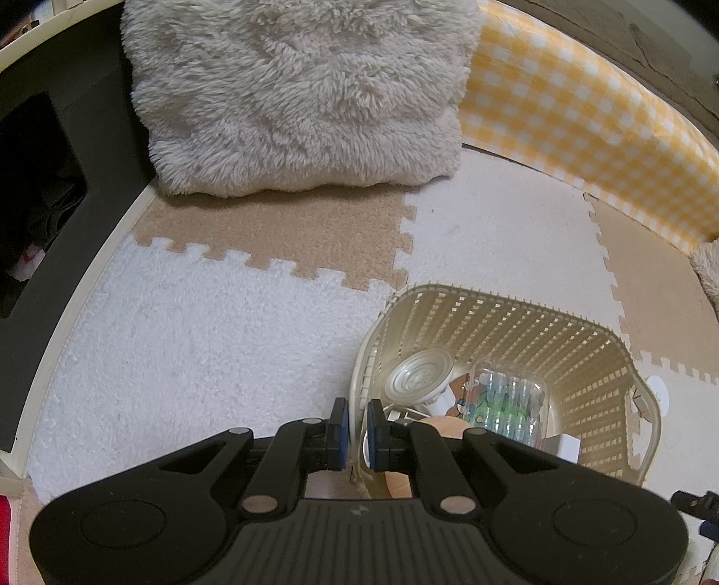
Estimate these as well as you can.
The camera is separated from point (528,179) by 41 cm.
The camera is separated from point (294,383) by 25 cm.
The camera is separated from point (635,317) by 32 cm.
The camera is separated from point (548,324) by 20 cm.
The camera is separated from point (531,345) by 22 cm.
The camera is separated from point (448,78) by 25 cm.
